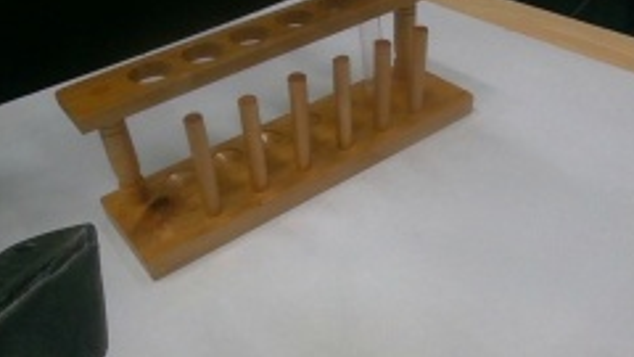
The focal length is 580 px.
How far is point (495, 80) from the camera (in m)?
0.430
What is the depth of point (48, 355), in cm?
7.1
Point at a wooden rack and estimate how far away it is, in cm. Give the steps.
Position in the image: (178, 210)
Edge pixels: (118, 178), (426, 44)
Apparent size = √((426 − 118)² + (178 − 44)²) = 336 px
Physical size ≈ 19.8 cm
Distance = focal length × physical size ÷ apparent size = 580 × 19.8 ÷ 336 = 34.2 cm
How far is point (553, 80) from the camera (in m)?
0.424
